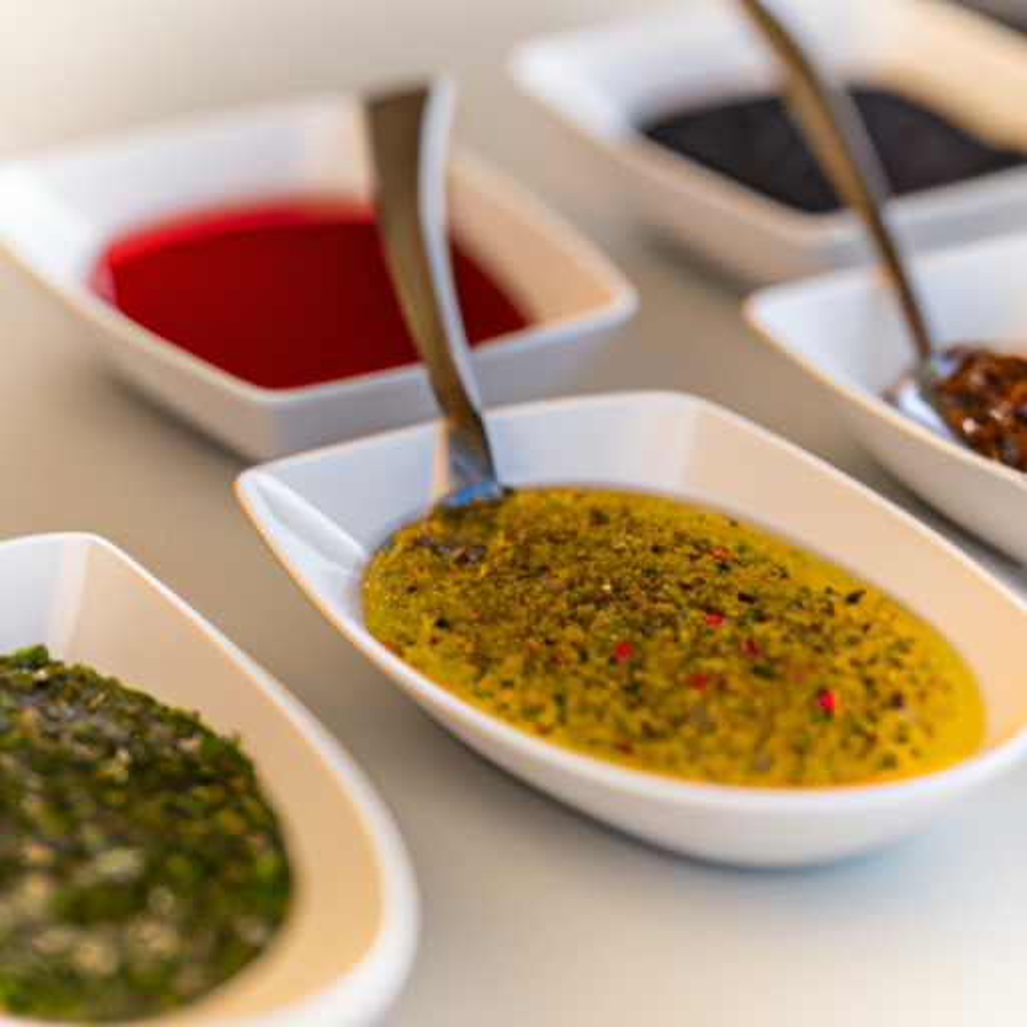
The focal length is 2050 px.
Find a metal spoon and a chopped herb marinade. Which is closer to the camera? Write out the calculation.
Metal spoon: pixel (428, 271), depth ≈ 44.7 cm
Chopped herb marinade: pixel (672, 640), depth ≈ 36.6 cm
Comparison: 36.6 < 44.7
Closer: chopped herb marinade
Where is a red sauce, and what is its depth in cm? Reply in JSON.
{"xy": [283, 293], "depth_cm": 48.2}
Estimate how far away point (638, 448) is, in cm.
43.0
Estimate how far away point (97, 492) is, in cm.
44.8
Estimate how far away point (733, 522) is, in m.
0.41
